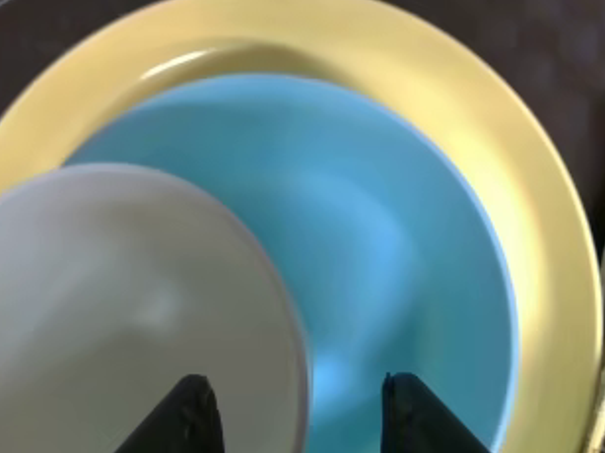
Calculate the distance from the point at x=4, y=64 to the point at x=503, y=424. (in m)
It comes to 0.192 meters.
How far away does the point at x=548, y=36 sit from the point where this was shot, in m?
Approximately 0.199 meters.
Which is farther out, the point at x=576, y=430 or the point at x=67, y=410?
I think the point at x=576, y=430.
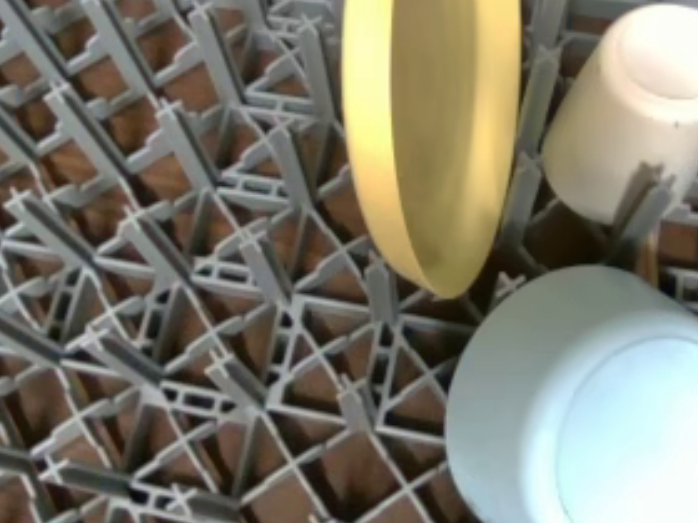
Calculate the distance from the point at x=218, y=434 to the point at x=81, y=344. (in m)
It comes to 0.077 meters.
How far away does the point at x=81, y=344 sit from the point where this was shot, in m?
Approximately 0.379 meters.
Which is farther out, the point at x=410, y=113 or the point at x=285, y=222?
I think the point at x=285, y=222.
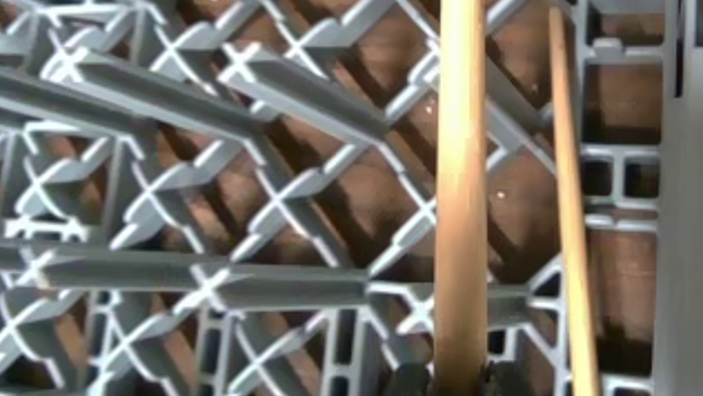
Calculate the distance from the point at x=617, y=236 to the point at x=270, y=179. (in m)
It comes to 0.115 meters.
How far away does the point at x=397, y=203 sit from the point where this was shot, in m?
Approximately 0.251 meters.
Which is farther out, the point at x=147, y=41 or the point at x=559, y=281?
I think the point at x=147, y=41.
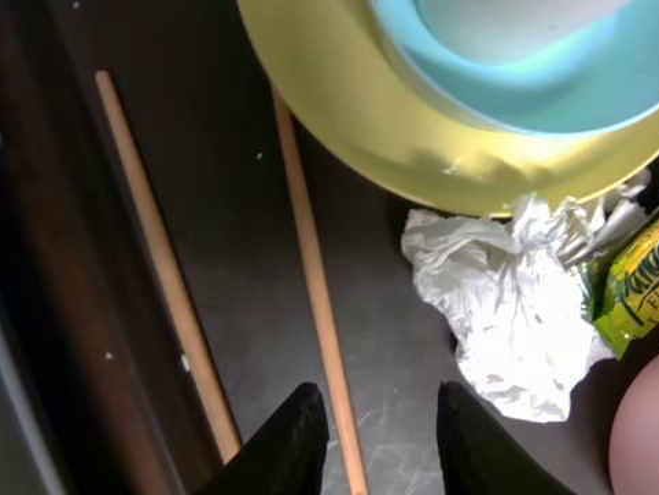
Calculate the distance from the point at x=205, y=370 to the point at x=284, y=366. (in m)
It comes to 0.029 meters.
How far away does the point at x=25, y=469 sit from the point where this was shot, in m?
Approximately 0.134 meters.
